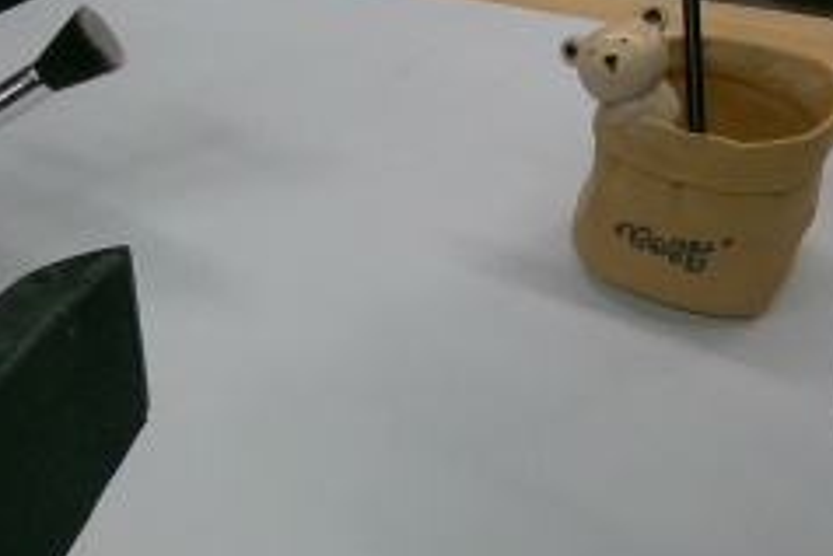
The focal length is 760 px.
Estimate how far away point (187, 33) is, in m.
0.519
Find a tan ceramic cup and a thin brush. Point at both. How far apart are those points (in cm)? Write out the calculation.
Tan ceramic cup: at (694, 215), depth ≈ 24.3 cm
Thin brush: at (694, 78), depth ≈ 26.6 cm
Offset in the image plane ≈ 4.9 cm
Depth offset = 26.6 - 24.3 = 2.3 cm
Straight-line distance = √(offset in the image plane² + depth offset²) = √(4.9² + 2.3²) = 5.4 cm
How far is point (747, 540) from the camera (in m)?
0.208
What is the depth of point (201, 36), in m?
0.512
